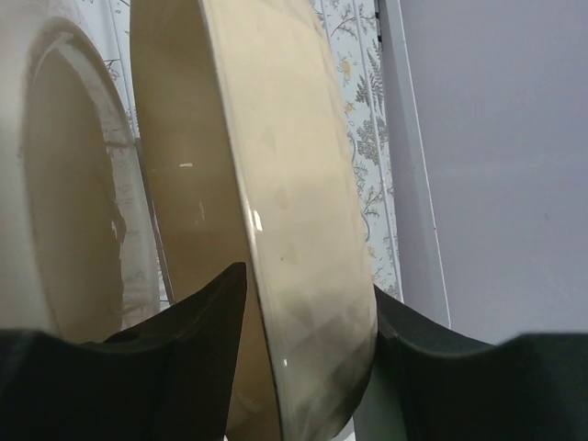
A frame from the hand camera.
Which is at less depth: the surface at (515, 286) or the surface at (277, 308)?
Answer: The surface at (277, 308).
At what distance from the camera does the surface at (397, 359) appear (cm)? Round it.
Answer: About 7 centimeters.
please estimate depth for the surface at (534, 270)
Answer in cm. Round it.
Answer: About 39 centimeters.
